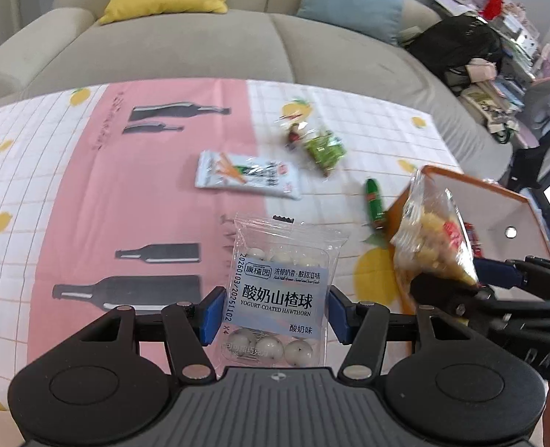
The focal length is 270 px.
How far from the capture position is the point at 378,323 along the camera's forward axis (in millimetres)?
85

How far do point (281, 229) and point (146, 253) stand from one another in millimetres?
191

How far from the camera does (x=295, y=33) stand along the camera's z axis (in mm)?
720

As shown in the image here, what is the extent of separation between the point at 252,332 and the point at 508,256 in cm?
51.7

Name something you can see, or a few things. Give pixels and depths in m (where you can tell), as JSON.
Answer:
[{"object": "green packet", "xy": [323, 152], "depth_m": 0.381}, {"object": "green sausage", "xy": [374, 204], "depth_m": 0.364}, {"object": "grey sofa", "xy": [239, 48], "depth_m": 0.584}, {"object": "white snack-stick packet", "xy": [247, 175], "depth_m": 0.353}, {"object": "small clear packet", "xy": [295, 130]}]

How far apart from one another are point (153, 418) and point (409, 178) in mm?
496

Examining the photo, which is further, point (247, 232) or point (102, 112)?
point (102, 112)

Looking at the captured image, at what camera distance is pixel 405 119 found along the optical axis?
0.57m

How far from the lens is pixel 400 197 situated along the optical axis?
1.074ft

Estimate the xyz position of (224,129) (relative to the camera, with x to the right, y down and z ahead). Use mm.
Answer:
(-78, -146, 407)

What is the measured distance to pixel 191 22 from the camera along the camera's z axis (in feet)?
2.04

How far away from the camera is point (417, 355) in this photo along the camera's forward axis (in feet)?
0.20

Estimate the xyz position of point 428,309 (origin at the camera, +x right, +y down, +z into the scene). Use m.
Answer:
(0.059, 0.033, 0.089)

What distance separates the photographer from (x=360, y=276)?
318 millimetres

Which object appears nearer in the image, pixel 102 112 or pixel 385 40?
pixel 102 112

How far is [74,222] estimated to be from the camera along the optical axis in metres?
0.27

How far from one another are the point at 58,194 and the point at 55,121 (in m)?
0.20

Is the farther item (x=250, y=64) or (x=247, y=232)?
(x=250, y=64)
